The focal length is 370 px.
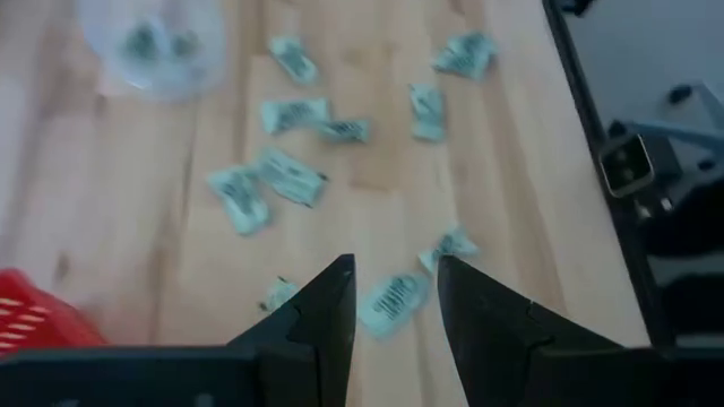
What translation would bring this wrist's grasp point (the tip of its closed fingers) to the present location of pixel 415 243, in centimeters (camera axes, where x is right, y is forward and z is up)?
(3.1, 18.8, -1.1)

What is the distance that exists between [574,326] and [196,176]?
299 mm

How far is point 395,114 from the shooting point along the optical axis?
340 millimetres

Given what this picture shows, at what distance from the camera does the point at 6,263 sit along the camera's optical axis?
265 mm

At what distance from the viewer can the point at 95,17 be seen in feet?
1.145

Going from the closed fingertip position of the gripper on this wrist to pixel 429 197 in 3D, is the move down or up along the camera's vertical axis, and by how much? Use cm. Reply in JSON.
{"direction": "up", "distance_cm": 2.7}

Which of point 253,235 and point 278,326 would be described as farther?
point 253,235

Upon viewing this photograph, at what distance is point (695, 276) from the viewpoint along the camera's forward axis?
1.004ft

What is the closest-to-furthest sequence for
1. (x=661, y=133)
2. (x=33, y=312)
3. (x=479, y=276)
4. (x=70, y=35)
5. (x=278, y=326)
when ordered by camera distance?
(x=278, y=326) → (x=479, y=276) → (x=33, y=312) → (x=661, y=133) → (x=70, y=35)

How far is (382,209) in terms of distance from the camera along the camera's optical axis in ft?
1.001

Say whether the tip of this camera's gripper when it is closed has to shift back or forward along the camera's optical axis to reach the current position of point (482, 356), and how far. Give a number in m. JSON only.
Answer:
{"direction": "back", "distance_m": 0.033}

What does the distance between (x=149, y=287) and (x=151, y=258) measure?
2.2cm

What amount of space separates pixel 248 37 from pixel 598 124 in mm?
354

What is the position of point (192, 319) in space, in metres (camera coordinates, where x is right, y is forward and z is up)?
(-0.124, 0.263, -0.081)

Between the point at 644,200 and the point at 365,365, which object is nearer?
the point at 365,365

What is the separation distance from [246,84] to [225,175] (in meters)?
0.096

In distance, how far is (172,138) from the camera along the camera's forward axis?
0.312m

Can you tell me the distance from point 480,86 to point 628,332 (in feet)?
0.818

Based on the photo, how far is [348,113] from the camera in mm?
336

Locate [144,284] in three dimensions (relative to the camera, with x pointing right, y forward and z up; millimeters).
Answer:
(-163, 268, -57)

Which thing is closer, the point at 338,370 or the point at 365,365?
the point at 338,370

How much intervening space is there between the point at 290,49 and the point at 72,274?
0.261 metres

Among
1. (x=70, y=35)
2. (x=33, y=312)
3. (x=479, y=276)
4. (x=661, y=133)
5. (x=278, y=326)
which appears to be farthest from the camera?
(x=70, y=35)

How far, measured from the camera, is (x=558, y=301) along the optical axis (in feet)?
0.953

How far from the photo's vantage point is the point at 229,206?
29.2 cm

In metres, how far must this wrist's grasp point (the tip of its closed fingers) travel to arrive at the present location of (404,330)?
0.179

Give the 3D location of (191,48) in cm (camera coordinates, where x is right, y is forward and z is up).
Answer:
(-16.4, 34.4, 15.1)
